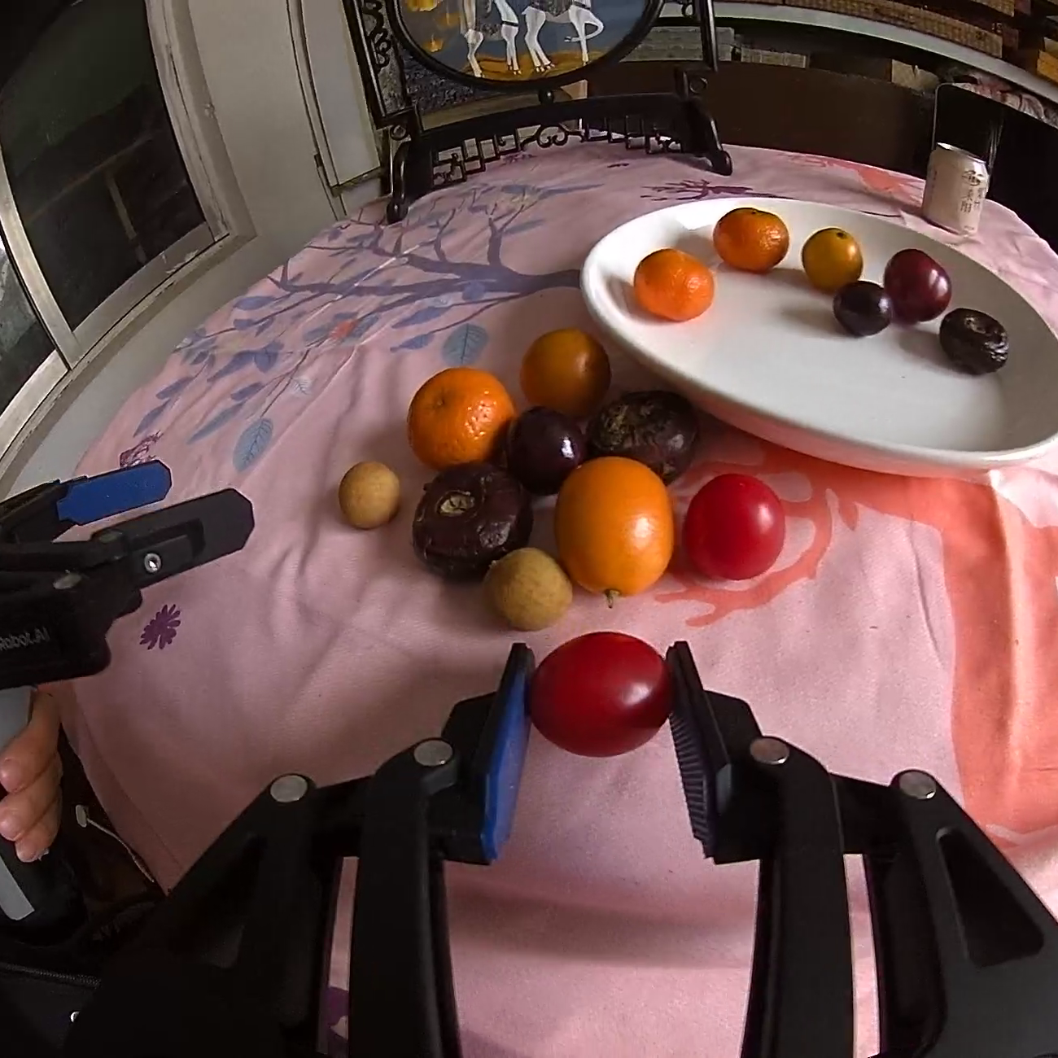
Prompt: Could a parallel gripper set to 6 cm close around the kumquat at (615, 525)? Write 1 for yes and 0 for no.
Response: 1

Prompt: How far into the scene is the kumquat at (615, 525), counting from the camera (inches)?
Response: 5.2 in

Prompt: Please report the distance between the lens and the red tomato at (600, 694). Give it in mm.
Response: 100 mm

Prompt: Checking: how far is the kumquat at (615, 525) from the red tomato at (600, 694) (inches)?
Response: 1.9 in

